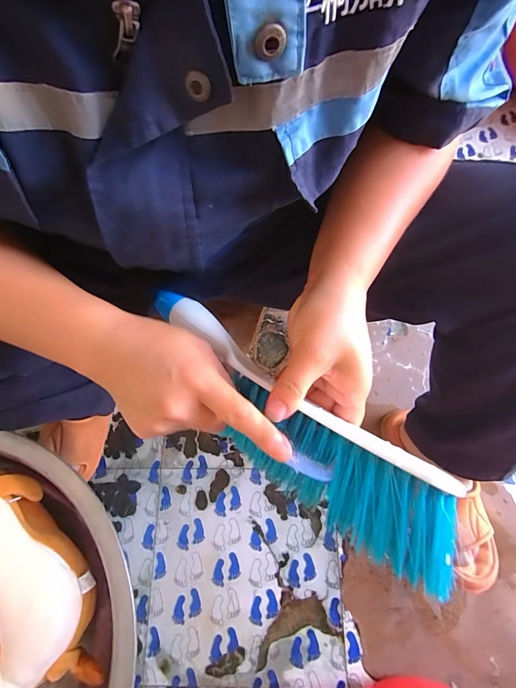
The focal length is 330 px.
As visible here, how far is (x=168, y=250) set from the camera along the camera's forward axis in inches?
8.88

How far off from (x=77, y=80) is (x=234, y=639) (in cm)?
68.4

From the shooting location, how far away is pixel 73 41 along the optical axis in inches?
5.96

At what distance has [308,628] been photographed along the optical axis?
51.8 cm

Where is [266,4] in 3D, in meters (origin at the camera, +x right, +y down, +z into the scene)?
(0.003, -0.132, 0.131)

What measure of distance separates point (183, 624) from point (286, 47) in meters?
0.69

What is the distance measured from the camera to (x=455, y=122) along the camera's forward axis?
0.760ft

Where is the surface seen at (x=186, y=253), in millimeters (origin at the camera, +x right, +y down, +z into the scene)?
(-50, -63, 233)

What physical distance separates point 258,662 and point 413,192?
2.169 ft

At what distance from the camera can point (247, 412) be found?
8.41 inches

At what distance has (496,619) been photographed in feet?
1.68

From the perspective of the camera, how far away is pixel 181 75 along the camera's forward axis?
0.533 ft

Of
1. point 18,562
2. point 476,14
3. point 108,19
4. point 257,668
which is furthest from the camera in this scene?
point 257,668

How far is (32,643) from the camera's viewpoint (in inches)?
16.35

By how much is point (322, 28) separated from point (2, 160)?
6.70 inches

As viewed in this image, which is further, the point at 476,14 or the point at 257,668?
the point at 257,668

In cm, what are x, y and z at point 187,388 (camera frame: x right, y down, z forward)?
(-4.5, 2.9, 21.4)

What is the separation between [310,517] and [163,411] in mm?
458

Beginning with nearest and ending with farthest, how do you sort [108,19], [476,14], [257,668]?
1. [108,19]
2. [476,14]
3. [257,668]

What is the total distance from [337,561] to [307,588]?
0.208ft

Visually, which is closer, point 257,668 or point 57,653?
point 57,653

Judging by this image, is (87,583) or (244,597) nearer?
(87,583)

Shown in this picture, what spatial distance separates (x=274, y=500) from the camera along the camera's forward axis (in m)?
0.57
